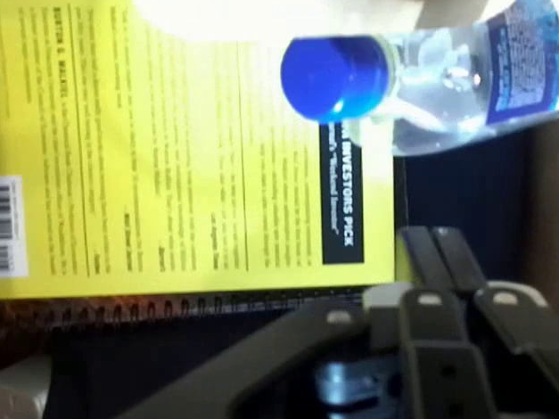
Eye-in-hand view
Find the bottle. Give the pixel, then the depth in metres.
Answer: x=448, y=91, 0.216 meters
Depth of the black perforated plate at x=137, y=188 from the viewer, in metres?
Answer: I can't tell, because I don't see any black perforated plate.
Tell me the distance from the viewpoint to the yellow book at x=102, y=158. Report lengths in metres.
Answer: Approximately 0.302 meters.
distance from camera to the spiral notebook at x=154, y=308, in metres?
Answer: Approximately 0.338 meters.
